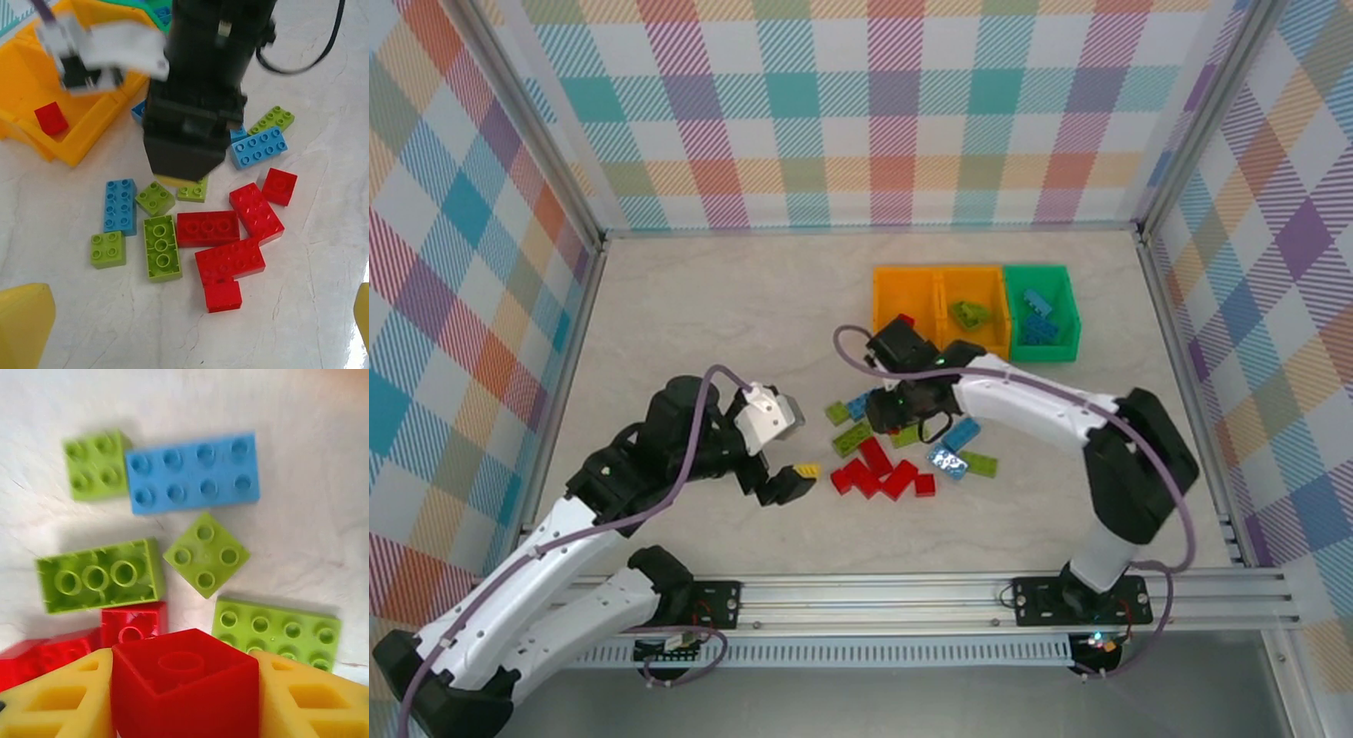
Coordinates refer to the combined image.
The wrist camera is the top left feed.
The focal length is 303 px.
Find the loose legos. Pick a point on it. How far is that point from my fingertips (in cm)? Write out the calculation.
Where the fingertips would meet: at (204, 299), depth: about 9.3 cm
Loose legos: at (206, 228), depth: about 31.3 cm
Ahead = object depth - fingertip depth = 31.3 - 9.3 = 22.0 cm
Right of the fingertips: about 0.4 cm
Down from the fingertips: about 1.0 cm
Total distance = sqrt(ahead^2 + right^2 + down^2) = sqrt(22.0^2 + 0.4^2 + 1.0^2) = 22.0 cm
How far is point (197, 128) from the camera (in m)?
0.19
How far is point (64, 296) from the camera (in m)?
0.30
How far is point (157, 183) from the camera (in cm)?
33.9
